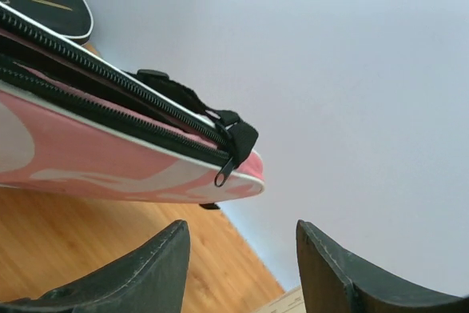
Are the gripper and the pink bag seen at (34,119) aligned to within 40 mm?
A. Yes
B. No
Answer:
B
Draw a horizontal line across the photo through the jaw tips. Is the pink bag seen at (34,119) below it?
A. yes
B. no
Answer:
B
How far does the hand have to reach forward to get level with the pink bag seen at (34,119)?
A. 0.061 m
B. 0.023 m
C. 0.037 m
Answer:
B
